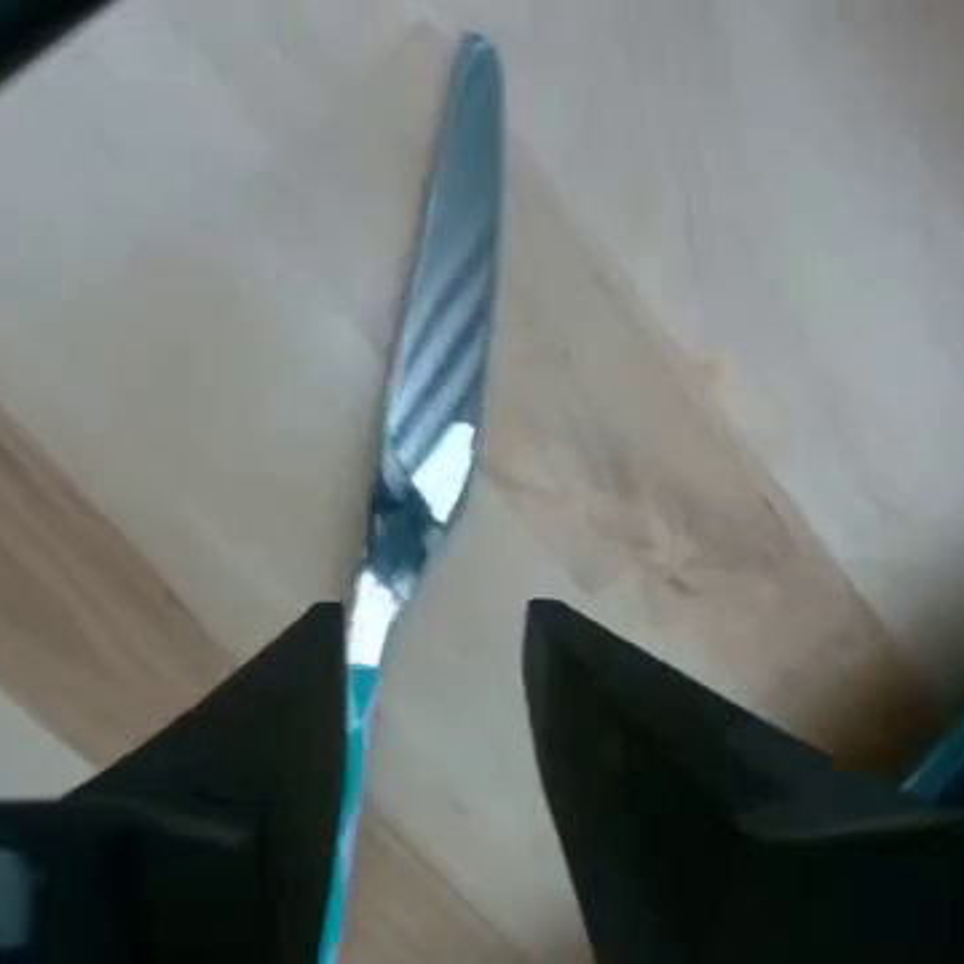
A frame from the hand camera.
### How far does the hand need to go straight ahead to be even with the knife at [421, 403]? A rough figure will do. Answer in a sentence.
Along where the gripper points, the separation between its tips and the knife at [421, 403] is 5 centimeters.

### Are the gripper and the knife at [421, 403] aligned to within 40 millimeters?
Yes

